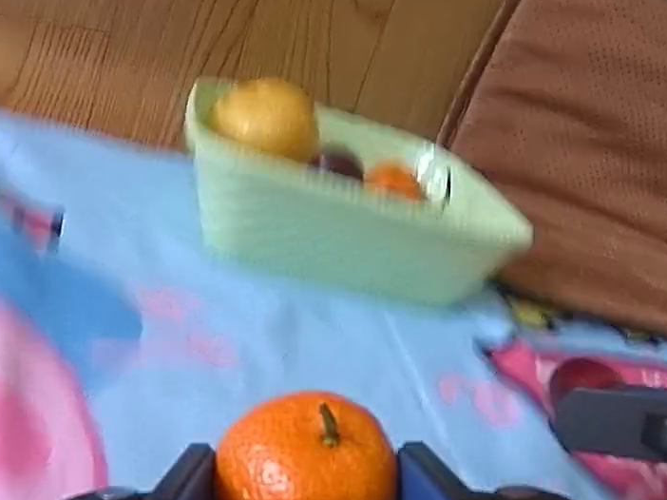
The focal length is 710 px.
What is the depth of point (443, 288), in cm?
34.1
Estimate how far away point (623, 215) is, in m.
0.55
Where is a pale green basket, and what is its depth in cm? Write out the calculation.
Pixel: (276, 214)
Endpoints: (195, 162), (525, 248)
Apparent span = sqrt((525 - 195)^2 + (248 - 162)^2) = 341 px
Actual span: about 15.8 cm
Depth = focal length * actual span / apparent span = 710 * 15.8 / 341 = 32.9 cm
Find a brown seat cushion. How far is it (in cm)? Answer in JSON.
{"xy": [650, 145], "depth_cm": 52.2}
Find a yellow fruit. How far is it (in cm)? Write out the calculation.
Pixel: (264, 115)
Endpoints: (219, 99), (318, 131)
Apparent span = sqrt((318 - 219)^2 + (131 - 99)^2) = 104 px
Actual span: about 5.9 cm
Depth = focal length * actual span / apparent span = 710 * 5.9 / 104 = 40.3 cm
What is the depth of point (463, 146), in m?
0.51
